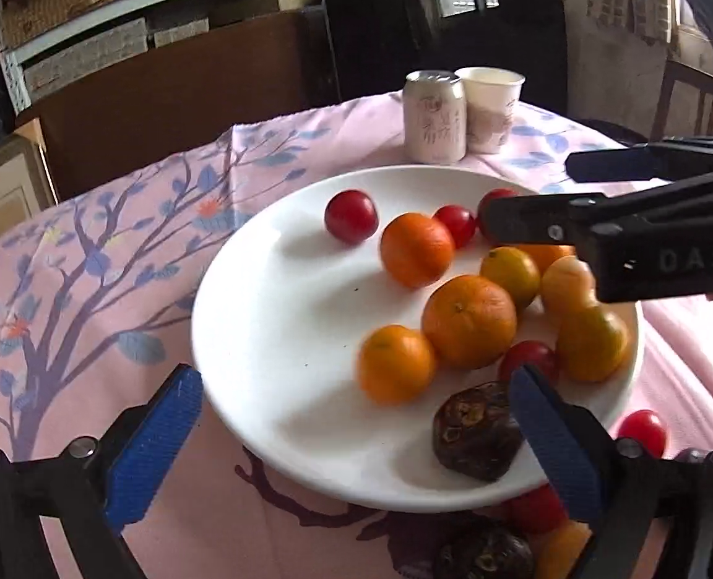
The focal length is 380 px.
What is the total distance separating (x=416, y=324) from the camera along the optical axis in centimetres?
22.0

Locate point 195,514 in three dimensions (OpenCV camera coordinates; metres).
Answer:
(-0.077, 0.111, 0.149)

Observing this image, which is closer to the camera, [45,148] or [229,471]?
[229,471]

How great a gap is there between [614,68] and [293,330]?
1575 millimetres

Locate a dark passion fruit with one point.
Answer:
[476,440]

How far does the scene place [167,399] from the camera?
9.0 centimetres

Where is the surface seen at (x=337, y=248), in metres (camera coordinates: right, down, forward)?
(-0.014, -0.029, 0.274)

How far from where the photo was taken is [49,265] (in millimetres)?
309

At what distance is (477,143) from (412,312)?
0.25 m

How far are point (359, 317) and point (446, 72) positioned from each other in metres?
0.28

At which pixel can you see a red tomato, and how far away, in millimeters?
(643, 428), 132 millimeters

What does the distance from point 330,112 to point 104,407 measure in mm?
467

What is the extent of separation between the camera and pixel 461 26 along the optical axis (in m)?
0.95

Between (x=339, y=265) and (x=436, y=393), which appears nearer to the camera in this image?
(x=436, y=393)

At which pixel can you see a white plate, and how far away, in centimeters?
(262, 351), 20.8 centimeters

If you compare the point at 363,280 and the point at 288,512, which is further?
the point at 363,280

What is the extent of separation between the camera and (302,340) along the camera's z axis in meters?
0.22

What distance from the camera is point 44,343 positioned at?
23.4 centimetres

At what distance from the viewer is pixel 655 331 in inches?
7.58

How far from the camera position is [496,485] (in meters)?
0.12

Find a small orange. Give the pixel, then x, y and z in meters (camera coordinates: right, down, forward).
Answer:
(397, 364), at (0.017, 0.032, 0.160)
